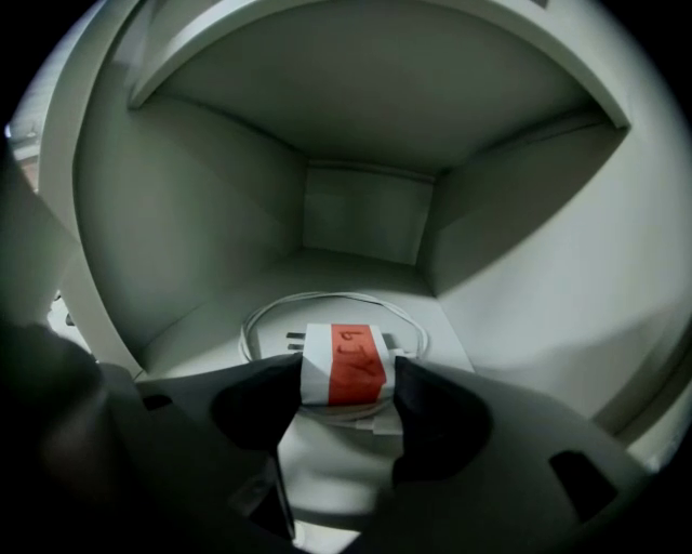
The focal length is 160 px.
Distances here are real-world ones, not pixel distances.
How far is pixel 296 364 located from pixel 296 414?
0.112 ft

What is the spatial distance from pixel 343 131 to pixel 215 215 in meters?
0.193

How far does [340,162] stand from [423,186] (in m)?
0.193

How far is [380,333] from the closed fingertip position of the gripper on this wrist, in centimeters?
3.3

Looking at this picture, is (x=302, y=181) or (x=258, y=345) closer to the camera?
(x=258, y=345)

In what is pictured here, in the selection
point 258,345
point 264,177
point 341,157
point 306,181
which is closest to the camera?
point 258,345

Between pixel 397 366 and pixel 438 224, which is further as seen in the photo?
pixel 438 224

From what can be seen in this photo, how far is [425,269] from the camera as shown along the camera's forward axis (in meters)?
0.309

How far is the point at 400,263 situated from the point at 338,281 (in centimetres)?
19.9

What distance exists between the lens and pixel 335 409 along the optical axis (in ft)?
0.264

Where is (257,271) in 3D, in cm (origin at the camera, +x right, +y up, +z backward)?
(-14.4, 1.0, -23.9)

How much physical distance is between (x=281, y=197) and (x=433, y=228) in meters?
0.291

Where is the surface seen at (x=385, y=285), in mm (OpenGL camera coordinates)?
(60, -13, -262)

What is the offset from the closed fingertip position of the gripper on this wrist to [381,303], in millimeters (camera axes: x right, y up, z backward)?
(49, 19, -100)

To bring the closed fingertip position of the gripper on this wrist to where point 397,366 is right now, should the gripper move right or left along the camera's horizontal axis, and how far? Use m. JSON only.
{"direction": "right", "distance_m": 0.036}

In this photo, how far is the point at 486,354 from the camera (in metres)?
0.111

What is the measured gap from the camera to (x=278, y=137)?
0.670 feet

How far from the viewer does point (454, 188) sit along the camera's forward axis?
0.692ft

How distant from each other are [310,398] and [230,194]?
219 mm

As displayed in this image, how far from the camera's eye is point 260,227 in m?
0.224

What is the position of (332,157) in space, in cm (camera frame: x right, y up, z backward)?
(-3.5, 25.6, -30.3)

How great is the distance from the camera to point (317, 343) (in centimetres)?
10.1

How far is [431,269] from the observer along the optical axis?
0.906 ft

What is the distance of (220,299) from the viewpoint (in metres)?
0.163

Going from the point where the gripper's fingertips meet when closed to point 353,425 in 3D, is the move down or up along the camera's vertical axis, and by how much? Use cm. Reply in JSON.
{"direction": "down", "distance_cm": 3.3}

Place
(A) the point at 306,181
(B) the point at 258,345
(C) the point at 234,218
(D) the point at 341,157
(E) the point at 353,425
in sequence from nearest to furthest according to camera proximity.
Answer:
(E) the point at 353,425 < (B) the point at 258,345 < (C) the point at 234,218 < (D) the point at 341,157 < (A) the point at 306,181

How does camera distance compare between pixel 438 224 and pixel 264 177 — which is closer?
pixel 264 177
